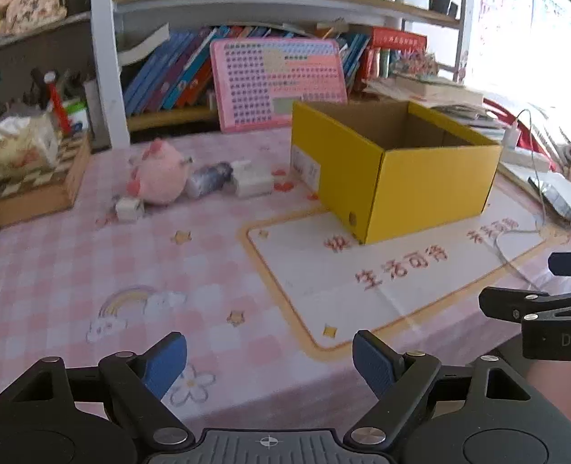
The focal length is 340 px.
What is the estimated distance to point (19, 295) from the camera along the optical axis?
0.955ft

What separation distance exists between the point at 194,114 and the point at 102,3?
33.0 cm

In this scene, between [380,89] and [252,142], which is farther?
[380,89]

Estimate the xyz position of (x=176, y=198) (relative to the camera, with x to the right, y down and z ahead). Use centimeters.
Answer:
(-15.4, -4.9, 46.0)

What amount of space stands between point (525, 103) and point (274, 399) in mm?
1789

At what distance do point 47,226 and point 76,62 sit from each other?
0.580 meters

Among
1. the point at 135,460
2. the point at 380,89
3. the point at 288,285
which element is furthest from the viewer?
the point at 380,89

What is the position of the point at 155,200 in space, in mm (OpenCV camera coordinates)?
(-172, -43, 426)

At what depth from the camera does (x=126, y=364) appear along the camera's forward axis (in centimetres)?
8.4

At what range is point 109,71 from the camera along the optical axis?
1.779ft

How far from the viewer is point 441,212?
1.369 feet

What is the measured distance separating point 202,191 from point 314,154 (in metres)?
0.163

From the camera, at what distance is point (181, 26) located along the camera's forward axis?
74.7 centimetres

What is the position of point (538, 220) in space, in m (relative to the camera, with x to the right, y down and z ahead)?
(0.449, -0.029, 0.474)

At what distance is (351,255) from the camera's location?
374 millimetres

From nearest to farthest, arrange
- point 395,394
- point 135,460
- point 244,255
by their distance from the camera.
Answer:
point 135,460 < point 395,394 < point 244,255

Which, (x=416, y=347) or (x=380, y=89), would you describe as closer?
(x=416, y=347)

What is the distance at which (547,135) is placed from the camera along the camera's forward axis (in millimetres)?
1258

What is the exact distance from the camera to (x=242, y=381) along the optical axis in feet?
0.790

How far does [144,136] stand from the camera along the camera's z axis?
0.703 m

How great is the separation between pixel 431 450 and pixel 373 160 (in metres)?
0.316

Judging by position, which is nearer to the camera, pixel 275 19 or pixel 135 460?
pixel 135 460

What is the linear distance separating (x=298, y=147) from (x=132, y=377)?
0.454 m
